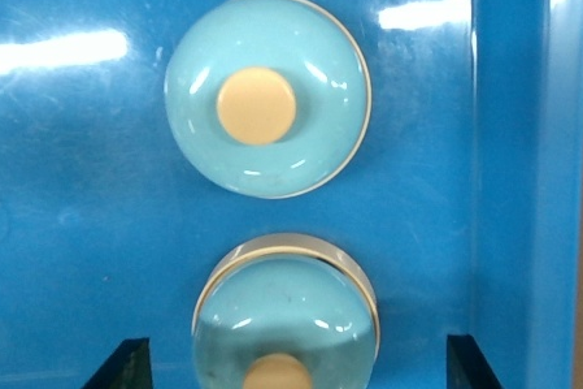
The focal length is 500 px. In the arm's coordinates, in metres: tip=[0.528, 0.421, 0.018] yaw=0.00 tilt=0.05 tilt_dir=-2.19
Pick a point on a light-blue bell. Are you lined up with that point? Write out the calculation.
Light-blue bell: pixel (286, 336)
Going straight down, the gripper lands at: (298, 345)
Gap right in the image ≈ -0.001 m
Gap up in the image ≈ 0.012 m
Image right, in the arm's axes = (cos(yaw), sin(yaw)) = (cos(0.00), sin(0.00)) = (1.000, 0.000)
Image up, in the arm's axes = (-sin(yaw), cos(yaw)) = (0.000, 1.000)
Move = gap right × image right + gap up × image up = -0.001 × (1.000, 0.000) + 0.012 × (0.000, 1.000) = (-0.001, 0.012) m
Target = tip + move = (0.528, 0.421) + (-0.001, 0.012) = (0.527, 0.433) m
Length of the move = √((-0.001)² + 0.012²) = 0.012 m
Lined up (within 0.02 m)? 0.012 < 0.02, so yes
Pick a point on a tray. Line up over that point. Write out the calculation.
Tray: pixel (536, 108)
Going straight down, the gripper lands at: (298, 345)
Gap right in the image ≈ 0.071 m
Gap up in the image ≈ 0.077 m
Image right, in the arm's axes = (cos(yaw), sin(yaw)) = (cos(0.00), sin(0.00)) = (1.000, 0.000)
Image up, in the arm's axes = (-sin(yaw), cos(yaw)) = (0.000, 1.000)
Move = gap right × image right + gap up × image up = 0.071 × (1.000, 0.000) + 0.077 × (0.000, 1.000) = (0.071, 0.077) m
Target = tip + move = (0.528, 0.421) + (0.071, 0.077) = (0.599, 0.498) m
Length of the move = √(0.071² + 0.077²) = 0.105 m
Lined up to begin with (within 0.02 m)? 0.105 ≥ 0.02, so no
